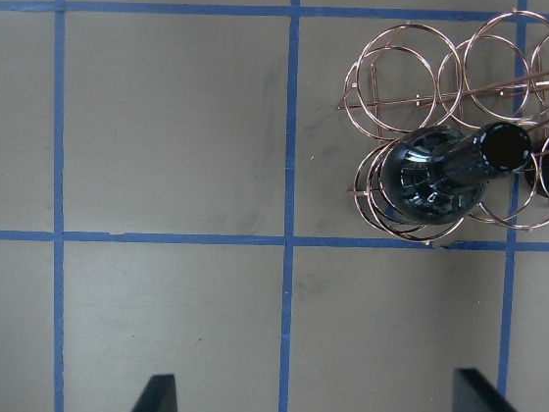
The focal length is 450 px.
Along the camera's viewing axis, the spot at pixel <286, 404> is 0.491 metres out.
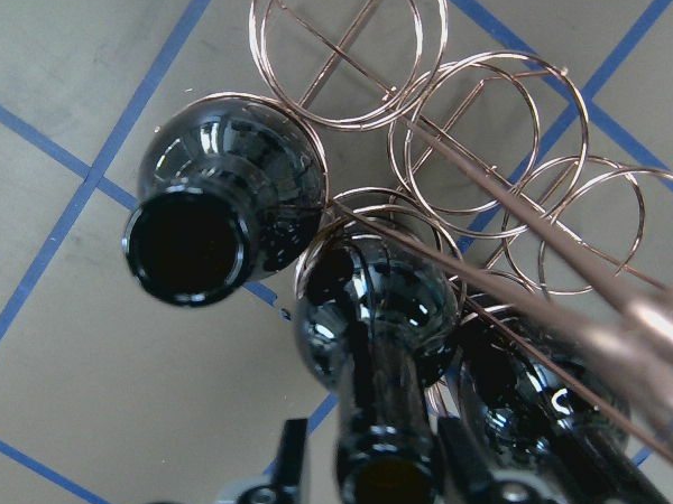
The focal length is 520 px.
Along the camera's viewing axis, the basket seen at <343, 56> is 0.336 metres out.
